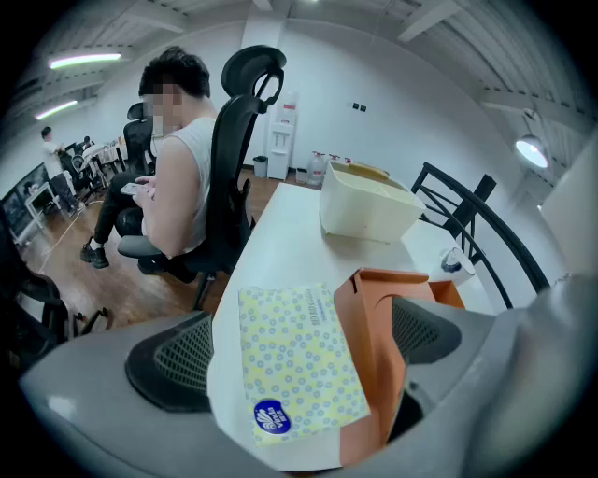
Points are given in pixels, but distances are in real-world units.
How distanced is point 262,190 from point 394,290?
1.697 meters

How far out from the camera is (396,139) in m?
1.494

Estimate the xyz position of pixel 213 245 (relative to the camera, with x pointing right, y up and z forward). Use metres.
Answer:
(-0.300, -0.028, 0.437)

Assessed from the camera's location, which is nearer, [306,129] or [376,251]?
[376,251]

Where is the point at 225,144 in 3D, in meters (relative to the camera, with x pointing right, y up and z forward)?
(-0.161, 0.198, 0.248)

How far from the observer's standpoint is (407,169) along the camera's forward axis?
1.713 metres

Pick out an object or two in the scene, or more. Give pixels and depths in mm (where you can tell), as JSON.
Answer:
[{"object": "orange tray", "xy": [369, 344], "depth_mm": 100}, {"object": "tissue pack", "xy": [299, 359]}]

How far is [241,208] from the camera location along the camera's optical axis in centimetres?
50.3

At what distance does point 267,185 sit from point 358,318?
1839mm

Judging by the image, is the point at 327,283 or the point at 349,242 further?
the point at 349,242

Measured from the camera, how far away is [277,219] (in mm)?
307

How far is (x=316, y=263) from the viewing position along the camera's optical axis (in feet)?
0.807

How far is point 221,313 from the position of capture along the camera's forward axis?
0.157 meters

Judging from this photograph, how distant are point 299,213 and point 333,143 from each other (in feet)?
6.150

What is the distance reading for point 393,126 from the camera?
54.93 inches

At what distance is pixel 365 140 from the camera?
1.599 meters

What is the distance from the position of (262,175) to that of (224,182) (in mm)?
1662

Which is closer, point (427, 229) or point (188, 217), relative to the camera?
point (188, 217)
